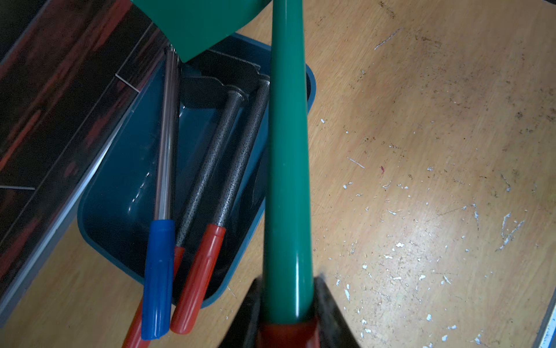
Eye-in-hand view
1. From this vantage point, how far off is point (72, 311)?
32.7 cm.
